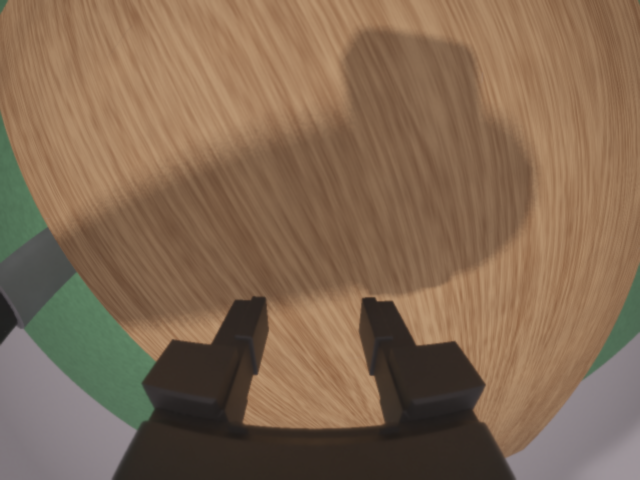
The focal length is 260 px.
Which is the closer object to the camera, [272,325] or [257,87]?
[257,87]

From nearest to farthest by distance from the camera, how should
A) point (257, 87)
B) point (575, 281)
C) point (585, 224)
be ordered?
point (257, 87), point (585, 224), point (575, 281)

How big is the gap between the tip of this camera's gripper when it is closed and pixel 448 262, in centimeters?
7.8

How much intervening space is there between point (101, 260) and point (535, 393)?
0.511 meters

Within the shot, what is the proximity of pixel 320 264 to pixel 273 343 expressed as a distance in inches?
2.80

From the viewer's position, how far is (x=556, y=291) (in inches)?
5.81

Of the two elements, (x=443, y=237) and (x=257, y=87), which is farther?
(x=443, y=237)

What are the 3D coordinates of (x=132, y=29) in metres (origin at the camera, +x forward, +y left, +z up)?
(0.074, 0.089, 0.100)

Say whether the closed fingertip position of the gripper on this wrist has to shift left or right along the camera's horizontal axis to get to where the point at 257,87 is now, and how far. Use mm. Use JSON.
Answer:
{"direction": "left", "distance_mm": 23}

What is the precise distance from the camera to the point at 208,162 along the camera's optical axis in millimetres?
109

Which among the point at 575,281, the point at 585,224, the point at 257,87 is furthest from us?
the point at 575,281

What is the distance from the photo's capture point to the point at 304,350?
16.8 cm

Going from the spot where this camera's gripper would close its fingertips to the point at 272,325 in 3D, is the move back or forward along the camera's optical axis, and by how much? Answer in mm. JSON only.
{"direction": "forward", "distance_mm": 40}

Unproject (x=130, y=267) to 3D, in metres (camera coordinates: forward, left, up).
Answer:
(0.138, 0.121, -0.017)

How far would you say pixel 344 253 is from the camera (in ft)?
0.429

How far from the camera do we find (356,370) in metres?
0.180

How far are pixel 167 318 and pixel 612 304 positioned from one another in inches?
17.71

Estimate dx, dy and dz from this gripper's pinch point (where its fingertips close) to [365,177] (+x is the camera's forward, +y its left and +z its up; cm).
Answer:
(-0.4, -2.3, 6.1)

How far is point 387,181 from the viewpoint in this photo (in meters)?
0.113

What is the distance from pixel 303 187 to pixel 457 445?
0.107m

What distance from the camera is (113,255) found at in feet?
0.440

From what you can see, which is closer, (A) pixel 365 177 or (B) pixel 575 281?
(A) pixel 365 177

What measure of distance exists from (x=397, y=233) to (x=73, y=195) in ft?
0.639

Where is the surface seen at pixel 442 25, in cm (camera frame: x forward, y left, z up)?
(7.8, -5.2, 9.1)

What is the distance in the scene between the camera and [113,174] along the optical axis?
0.359ft

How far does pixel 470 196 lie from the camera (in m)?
0.115

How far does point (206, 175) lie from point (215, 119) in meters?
0.026
